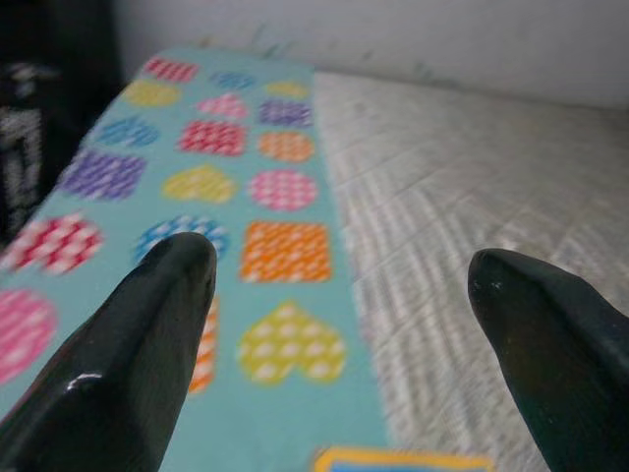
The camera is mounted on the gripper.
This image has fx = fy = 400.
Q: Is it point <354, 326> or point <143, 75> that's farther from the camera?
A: point <143, 75>
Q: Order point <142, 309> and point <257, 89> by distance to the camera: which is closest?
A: point <142, 309>
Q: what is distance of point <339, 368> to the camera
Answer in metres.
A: 0.460
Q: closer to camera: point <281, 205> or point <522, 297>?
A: point <522, 297>
